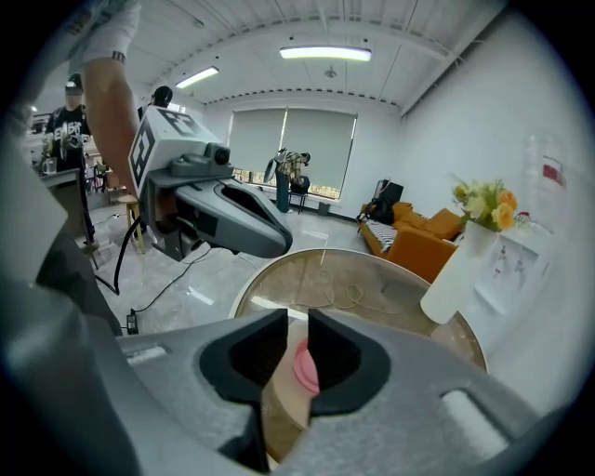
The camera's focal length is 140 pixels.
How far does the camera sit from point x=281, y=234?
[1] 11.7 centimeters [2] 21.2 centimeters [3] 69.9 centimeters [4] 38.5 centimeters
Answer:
[1]
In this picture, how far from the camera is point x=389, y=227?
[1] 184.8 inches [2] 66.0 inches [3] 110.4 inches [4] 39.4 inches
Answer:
[2]
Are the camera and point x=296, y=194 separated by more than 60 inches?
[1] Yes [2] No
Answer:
[1]
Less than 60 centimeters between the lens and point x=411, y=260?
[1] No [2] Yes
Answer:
[1]
